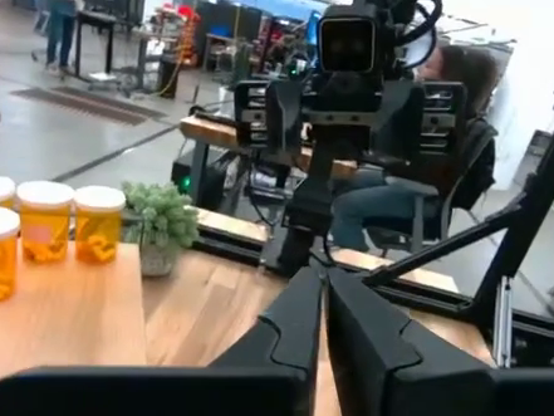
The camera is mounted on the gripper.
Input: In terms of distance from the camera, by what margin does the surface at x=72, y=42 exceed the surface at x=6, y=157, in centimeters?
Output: Something like 213 centimeters.
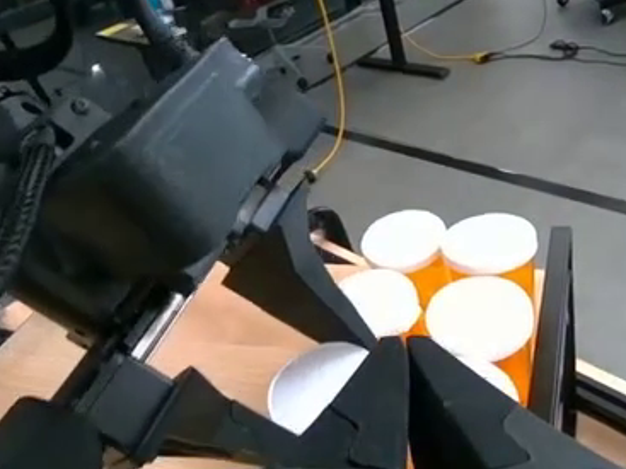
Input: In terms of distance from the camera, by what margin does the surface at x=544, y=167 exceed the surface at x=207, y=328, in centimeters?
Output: Something like 179 centimeters.
